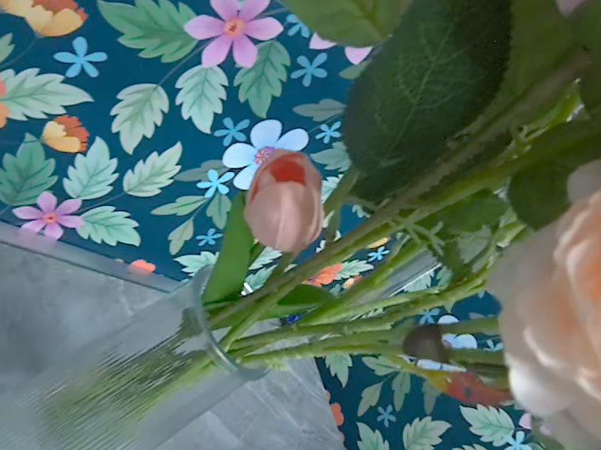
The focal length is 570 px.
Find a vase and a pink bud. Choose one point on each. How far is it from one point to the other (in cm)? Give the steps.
Vase: pixel (53, 439), depth ≈ 35.0 cm
Pink bud: pixel (286, 192), depth ≈ 20.5 cm
Difference across the image ≈ 19.4 cm
Depth difference = 35.0 - 20.5 = 14.5 cm
Straight-line distance = √(difference across the image² + depth difference²) = √(19.4² + 14.5²) = 24.2 cm
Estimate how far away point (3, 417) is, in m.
0.37
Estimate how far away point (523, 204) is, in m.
0.17
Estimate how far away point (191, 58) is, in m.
0.43
